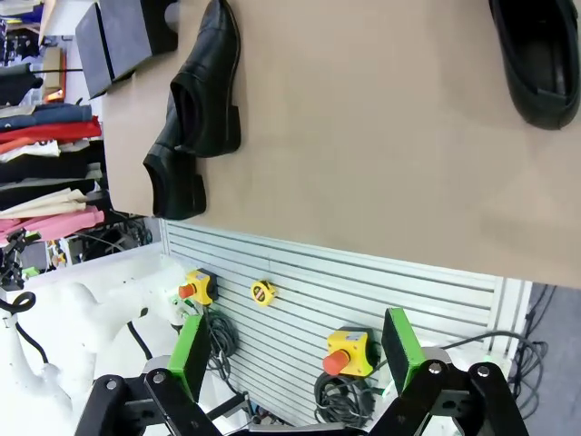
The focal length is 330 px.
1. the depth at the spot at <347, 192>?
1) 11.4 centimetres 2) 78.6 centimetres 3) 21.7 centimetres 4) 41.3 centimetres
4)
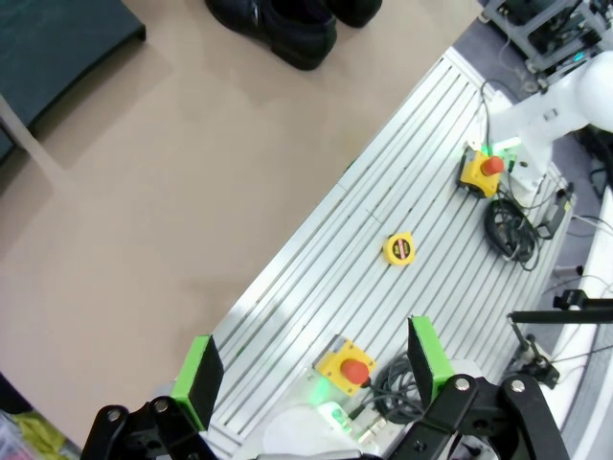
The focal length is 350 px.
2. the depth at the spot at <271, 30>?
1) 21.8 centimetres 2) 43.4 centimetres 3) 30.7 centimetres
2)
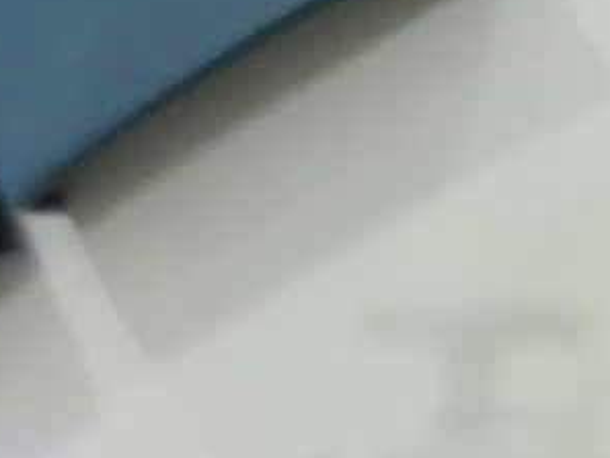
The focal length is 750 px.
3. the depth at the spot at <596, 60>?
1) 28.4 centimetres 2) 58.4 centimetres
1)
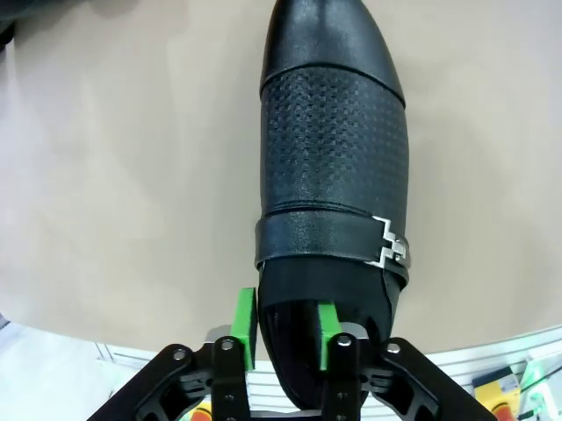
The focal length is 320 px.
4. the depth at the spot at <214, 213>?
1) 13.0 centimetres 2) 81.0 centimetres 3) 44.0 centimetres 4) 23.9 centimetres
4)
